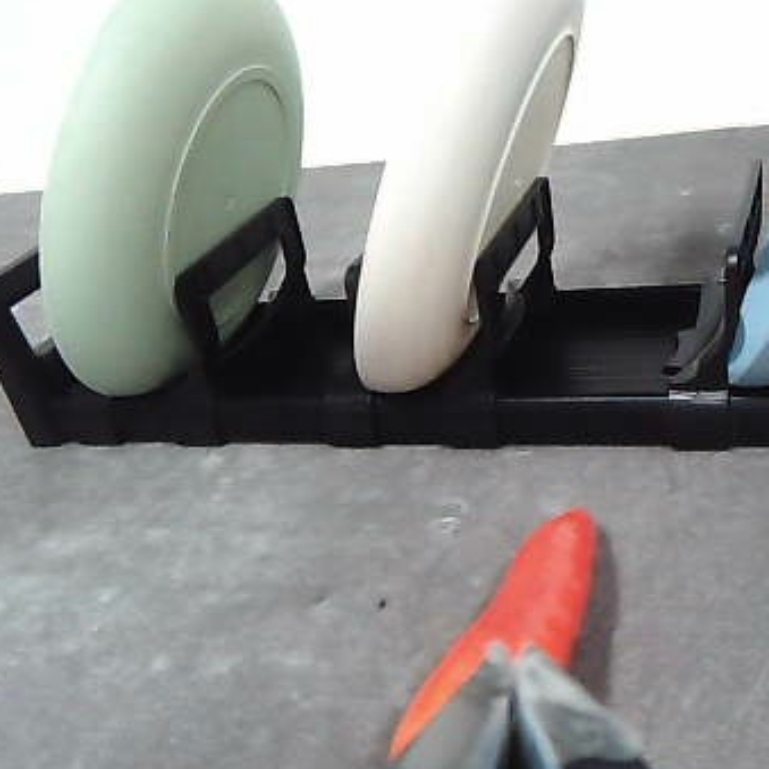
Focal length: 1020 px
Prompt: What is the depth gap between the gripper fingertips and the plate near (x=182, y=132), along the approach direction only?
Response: About 29.3 centimetres.

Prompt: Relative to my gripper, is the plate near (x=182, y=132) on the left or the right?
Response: Going by the photo, left.

